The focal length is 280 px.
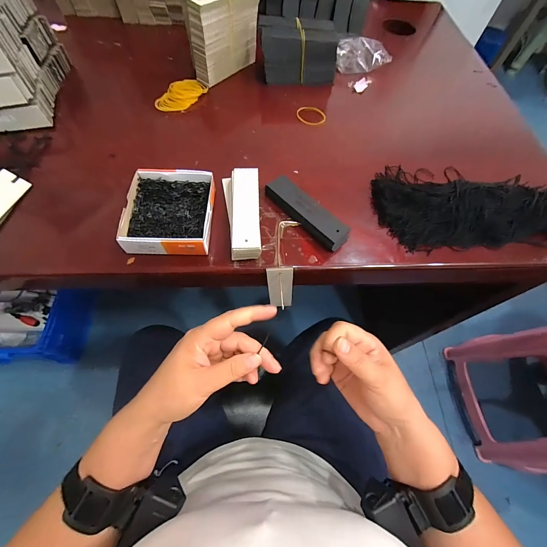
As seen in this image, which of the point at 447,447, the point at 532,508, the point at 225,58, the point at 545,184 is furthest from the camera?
the point at 532,508

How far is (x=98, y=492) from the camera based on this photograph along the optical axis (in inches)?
9.13

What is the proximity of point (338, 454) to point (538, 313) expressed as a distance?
1153 millimetres

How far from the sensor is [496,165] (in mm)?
462

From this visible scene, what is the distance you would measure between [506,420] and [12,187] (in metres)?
1.503

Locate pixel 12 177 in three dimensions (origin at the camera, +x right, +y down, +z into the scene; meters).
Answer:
(-0.340, -0.126, 0.365)

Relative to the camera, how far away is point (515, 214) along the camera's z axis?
1.229 ft

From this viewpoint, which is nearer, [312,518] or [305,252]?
[312,518]

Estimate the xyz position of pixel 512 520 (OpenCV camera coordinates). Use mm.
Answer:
(717, 743, 839)

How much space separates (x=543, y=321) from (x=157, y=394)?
4.714 feet

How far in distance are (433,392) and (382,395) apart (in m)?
0.903

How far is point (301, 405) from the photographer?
18.60 inches

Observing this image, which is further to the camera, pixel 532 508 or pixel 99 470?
pixel 532 508

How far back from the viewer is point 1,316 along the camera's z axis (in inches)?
34.19

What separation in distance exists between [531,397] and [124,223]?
1.320 m

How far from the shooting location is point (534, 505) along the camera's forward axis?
882mm

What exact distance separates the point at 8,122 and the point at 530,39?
2.880 metres

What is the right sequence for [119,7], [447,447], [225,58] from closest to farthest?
[447,447] → [225,58] → [119,7]

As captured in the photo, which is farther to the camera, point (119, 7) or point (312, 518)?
point (119, 7)

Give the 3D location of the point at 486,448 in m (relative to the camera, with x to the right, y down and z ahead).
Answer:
(0.665, 0.545, 0.872)

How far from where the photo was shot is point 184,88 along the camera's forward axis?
479mm

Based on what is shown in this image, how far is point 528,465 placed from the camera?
846 mm

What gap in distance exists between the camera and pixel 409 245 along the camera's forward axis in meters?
0.365
